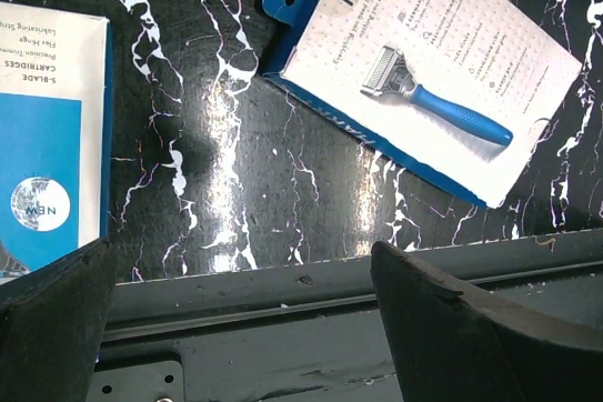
range to the box located at (2, 83):
0.201 metres
the box located at (2, 83) offset from gripper (L/R):
left 0.116 metres
